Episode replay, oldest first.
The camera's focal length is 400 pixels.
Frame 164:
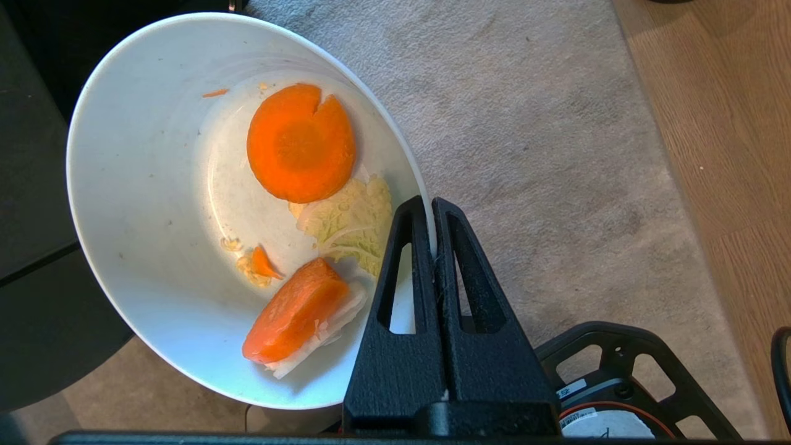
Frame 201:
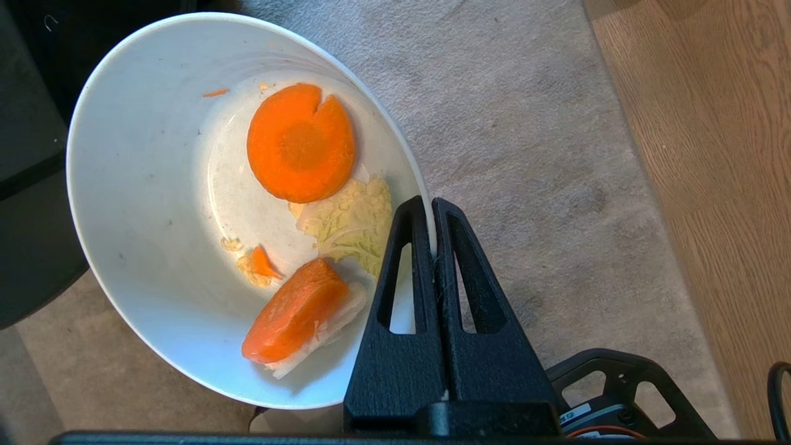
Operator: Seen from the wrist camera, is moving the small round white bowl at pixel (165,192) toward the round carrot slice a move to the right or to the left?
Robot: right
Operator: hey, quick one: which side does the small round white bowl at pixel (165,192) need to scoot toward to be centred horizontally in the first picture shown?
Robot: right
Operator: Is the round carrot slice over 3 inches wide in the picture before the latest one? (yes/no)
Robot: no
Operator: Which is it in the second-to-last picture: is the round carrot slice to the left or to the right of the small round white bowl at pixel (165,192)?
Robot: right
